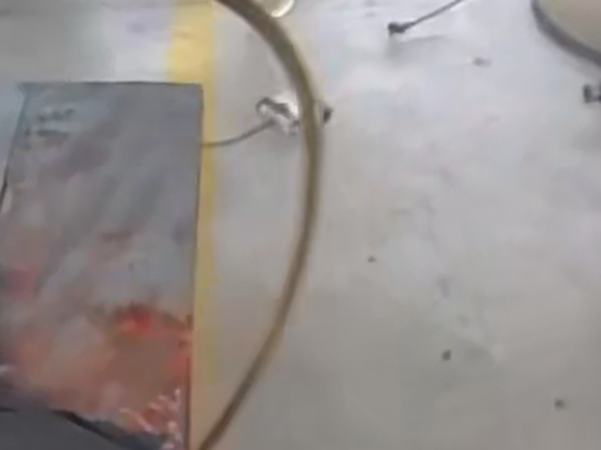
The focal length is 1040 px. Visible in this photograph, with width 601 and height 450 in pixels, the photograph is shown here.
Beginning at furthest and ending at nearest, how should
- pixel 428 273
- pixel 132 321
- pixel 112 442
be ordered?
pixel 428 273, pixel 132 321, pixel 112 442

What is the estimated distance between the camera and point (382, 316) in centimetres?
138.2

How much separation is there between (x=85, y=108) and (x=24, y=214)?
0.323ft

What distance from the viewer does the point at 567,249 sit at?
1.560 metres

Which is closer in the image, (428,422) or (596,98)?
(428,422)

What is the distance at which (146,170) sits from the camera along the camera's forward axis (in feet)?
1.802

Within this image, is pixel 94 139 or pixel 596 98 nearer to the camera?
pixel 94 139

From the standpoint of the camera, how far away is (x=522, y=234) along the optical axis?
1580 millimetres

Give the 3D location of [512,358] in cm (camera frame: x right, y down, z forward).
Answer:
(26.8, 17.3, 139.8)

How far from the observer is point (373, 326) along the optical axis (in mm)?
1366

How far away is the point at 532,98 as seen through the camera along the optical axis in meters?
1.805

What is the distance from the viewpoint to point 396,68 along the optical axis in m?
1.898

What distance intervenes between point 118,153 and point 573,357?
3.215ft

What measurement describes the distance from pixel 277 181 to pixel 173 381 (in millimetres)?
1204

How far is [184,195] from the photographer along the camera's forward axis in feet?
1.761

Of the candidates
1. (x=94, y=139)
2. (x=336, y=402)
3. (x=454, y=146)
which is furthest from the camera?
(x=454, y=146)

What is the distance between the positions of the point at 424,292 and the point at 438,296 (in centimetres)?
1.9

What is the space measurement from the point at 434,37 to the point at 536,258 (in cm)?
54.2

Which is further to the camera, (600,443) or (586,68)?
(586,68)

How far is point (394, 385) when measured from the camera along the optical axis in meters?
1.321

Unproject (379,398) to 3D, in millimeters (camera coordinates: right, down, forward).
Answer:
(94, 213, 1302)

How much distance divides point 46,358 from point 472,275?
1.094m

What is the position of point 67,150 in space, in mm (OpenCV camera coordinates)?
(-127, -41, 559)
